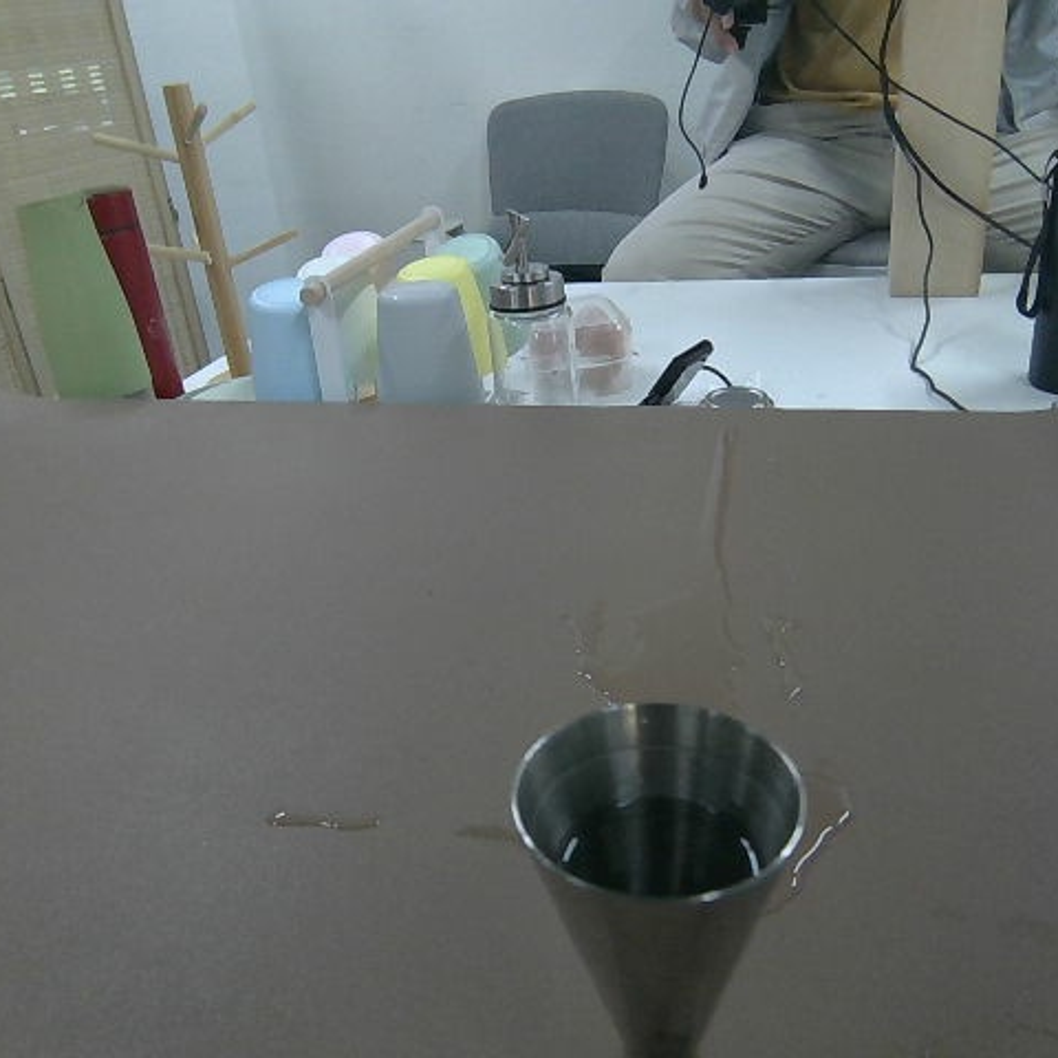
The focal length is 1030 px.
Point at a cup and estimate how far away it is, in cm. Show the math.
Pixel: (657, 814)
Edge pixels: (612, 707), (735, 959)
Apparent span = √((735 − 612)² + (959 − 707)²) = 280 px
True span ≈ 4.6 cm
Distance from the camera = focal length × true span / apparent span = 1030 × 4.6 / 280 = 16.9 cm
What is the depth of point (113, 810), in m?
0.35
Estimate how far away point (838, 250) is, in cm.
145.0
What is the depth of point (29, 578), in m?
0.50
